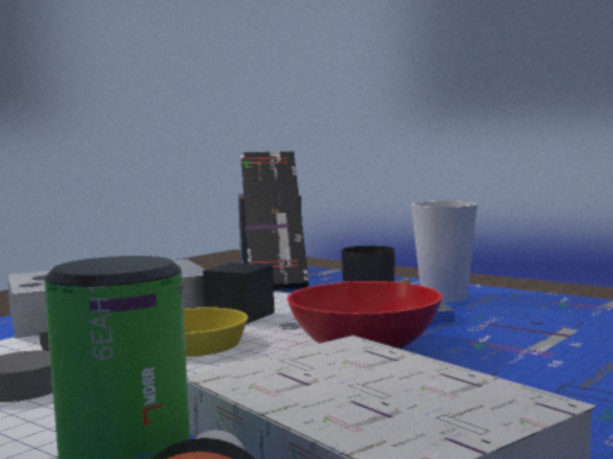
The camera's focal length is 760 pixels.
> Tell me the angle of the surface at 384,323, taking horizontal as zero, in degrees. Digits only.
68
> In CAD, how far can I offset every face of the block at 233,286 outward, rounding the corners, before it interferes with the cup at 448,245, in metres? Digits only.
0.167
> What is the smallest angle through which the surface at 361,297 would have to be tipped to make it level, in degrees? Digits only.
64
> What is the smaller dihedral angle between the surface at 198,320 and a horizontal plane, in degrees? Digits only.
69
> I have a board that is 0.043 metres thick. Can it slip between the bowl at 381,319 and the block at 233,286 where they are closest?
Yep.
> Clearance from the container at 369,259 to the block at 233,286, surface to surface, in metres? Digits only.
0.152
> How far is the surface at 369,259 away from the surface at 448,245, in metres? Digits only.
0.125
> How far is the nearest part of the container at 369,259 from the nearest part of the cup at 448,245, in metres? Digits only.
0.057
